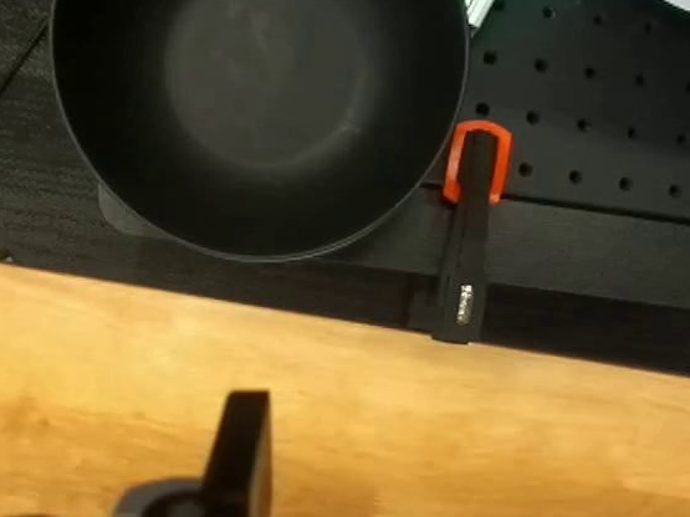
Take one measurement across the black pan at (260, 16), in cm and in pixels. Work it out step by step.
Actual size ≈ 19.2 cm
Edge pixels: (54, 64), (465, 64)
Size in pixels = 465 − 54 = 411 px
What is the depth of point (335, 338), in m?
0.532
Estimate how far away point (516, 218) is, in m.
0.511
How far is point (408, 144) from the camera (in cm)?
46.6
